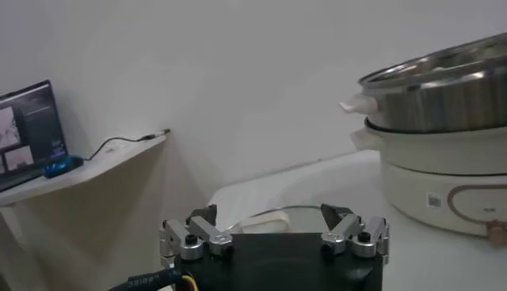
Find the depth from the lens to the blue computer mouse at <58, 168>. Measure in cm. Maybe 54.6 centimetres.
